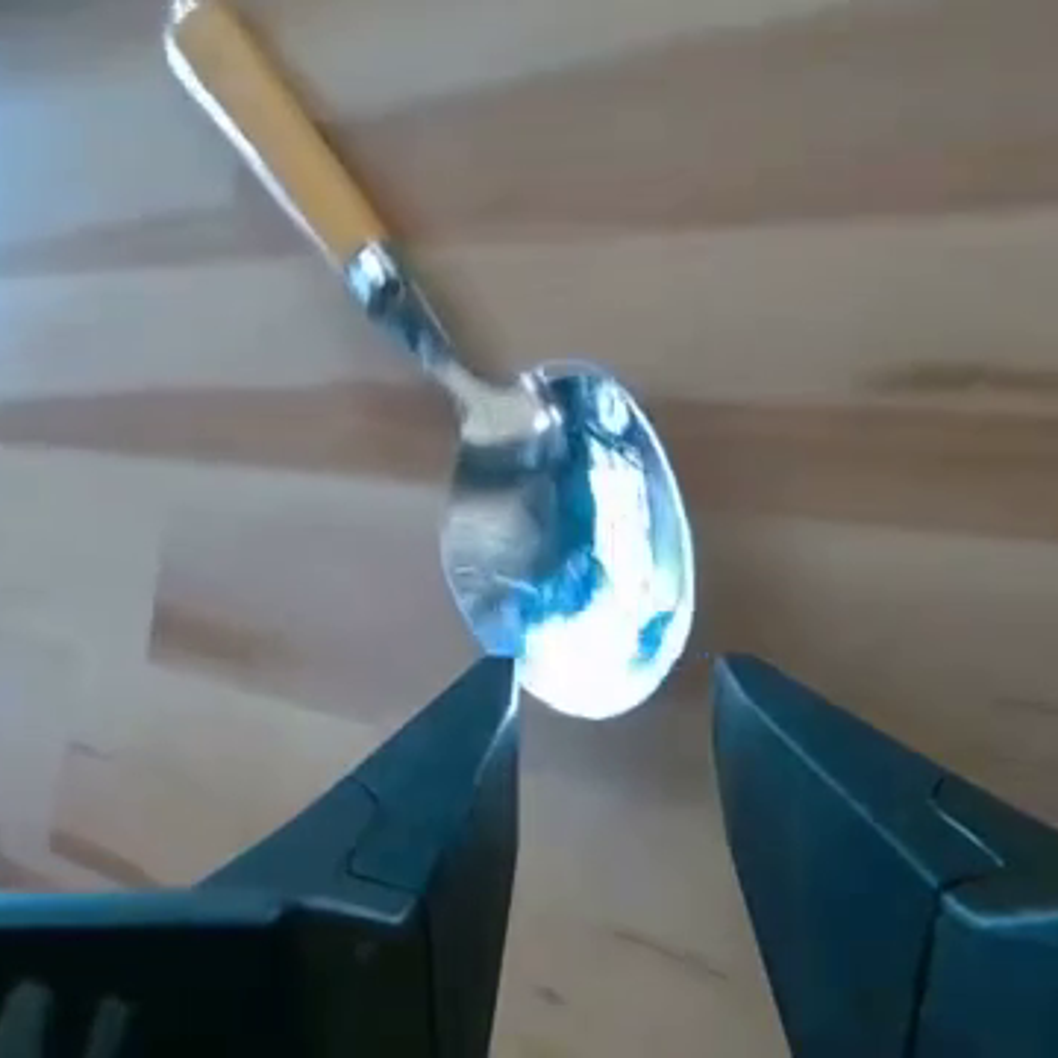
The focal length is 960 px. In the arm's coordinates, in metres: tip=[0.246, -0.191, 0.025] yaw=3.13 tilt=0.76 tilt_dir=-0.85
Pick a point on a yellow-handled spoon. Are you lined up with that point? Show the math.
Yellow-handled spoon: pixel (568, 574)
Spot straight below the gripper: (746, 692)
Offset right in the image ≈ -0.019 m
Offset up in the image ≈ 0.017 m
Image right, in the arm's axes = (cos(yaw), sin(yaw)) = (cos(3.13), sin(3.13)) = (-1.000, 0.012)
Image up, in the arm's axes = (-sin(yaw), cos(yaw)) = (-0.012, -1.000)
Move = offset right × image right + offset up × image up = -0.019 × (-1.000, 0.012) + 0.017 × (-0.012, -1.000) = (0.019, -0.017) m
New position = tip + move = (0.246, -0.191) + (0.019, -0.017) = (0.265, -0.208) m
Length of the move = √(0.019² + (-0.017)²) = 0.025 m
Lined up (within 0.02 m)? 0.025 ≥ 0.02, so no
